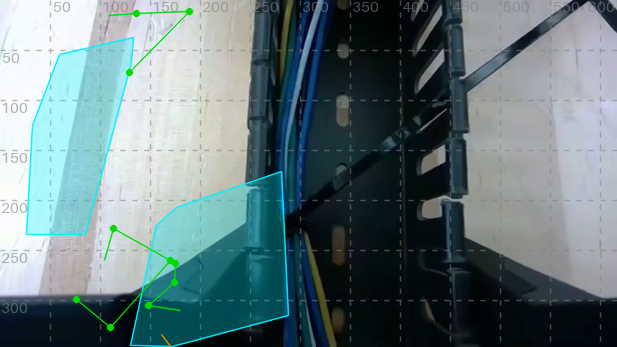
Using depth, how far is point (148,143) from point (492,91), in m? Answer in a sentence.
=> The distance from point (148,143) to point (492,91) is 0.127m.
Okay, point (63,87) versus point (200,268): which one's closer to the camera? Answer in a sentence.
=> In this photo, of point (63,87) and point (200,268), the one closer to the camera is point (200,268).
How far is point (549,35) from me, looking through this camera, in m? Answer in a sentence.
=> Point (549,35) lies at roughly 0.114m from the camera.
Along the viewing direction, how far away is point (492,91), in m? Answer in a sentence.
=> Point (492,91) appears at a camera distance of 0.113m.
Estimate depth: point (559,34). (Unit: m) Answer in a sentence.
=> The range from the camera to point (559,34) is 0.114m.
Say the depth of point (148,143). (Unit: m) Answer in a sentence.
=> In camera coordinates, point (148,143) has a depth of 0.114m.
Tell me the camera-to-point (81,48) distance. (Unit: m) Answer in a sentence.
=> Point (81,48) is at a depth of 0.120m.
